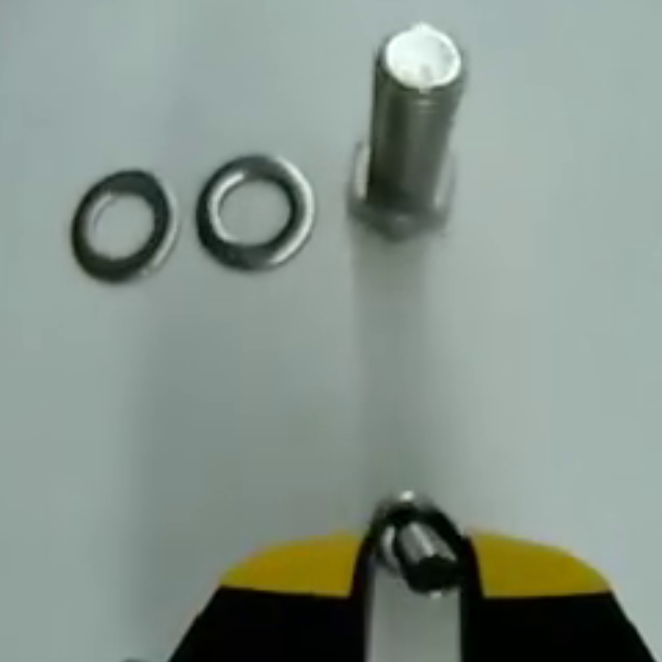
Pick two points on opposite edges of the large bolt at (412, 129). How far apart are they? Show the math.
Physical span ≈ 1.8 cm
Endpoints: (371, 122), (450, 137)
Span in pixels = √((450 − 371)² + (137 − 122)²) = 80 px
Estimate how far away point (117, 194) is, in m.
0.165
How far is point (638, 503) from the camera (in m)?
0.151
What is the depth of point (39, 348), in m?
0.152
